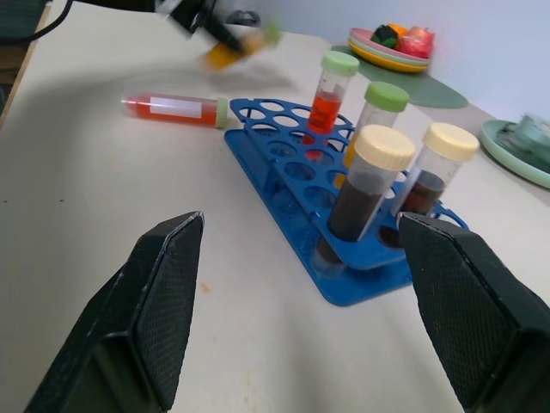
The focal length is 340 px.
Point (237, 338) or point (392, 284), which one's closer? Point (237, 338).
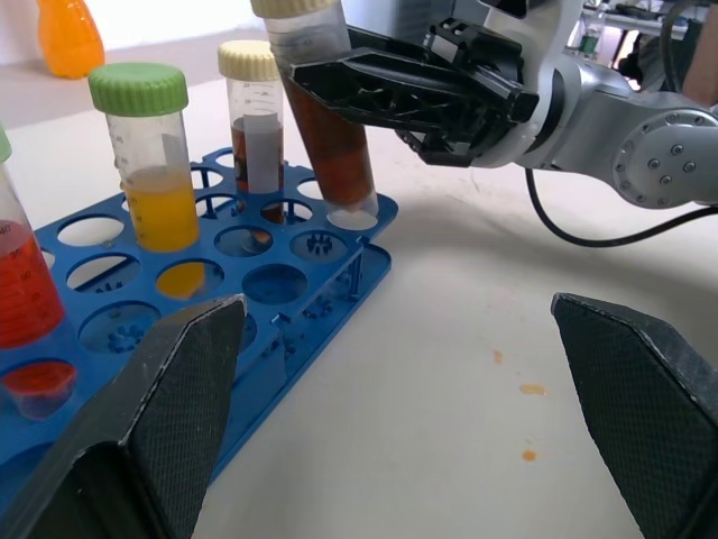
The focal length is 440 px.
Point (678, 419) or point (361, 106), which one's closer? Point (678, 419).
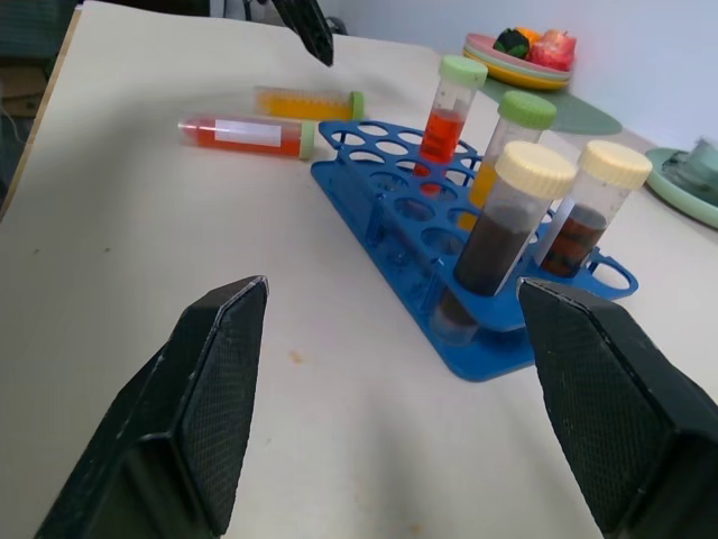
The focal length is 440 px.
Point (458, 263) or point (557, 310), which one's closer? Point (557, 310).
